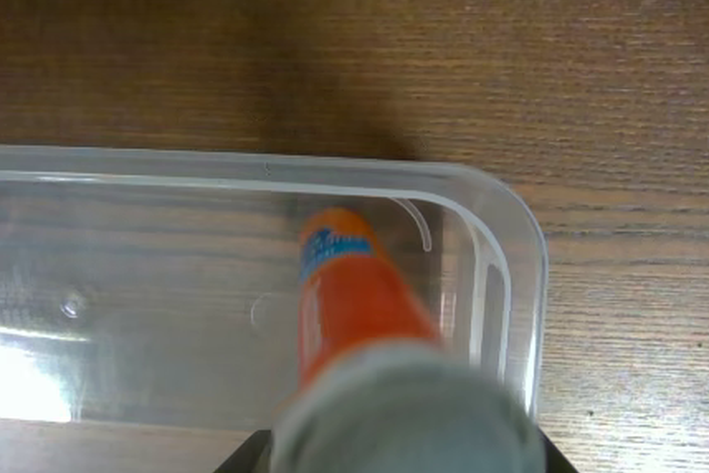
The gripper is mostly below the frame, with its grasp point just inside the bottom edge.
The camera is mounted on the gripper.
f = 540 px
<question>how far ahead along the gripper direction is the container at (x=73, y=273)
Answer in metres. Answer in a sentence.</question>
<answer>Looking down the gripper's axis, the fingertips are behind the container at (x=73, y=273) by 0.121 m.</answer>
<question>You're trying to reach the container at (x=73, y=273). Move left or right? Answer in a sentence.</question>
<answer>With respect to the fingers, the container at (x=73, y=273) is located on the left.</answer>
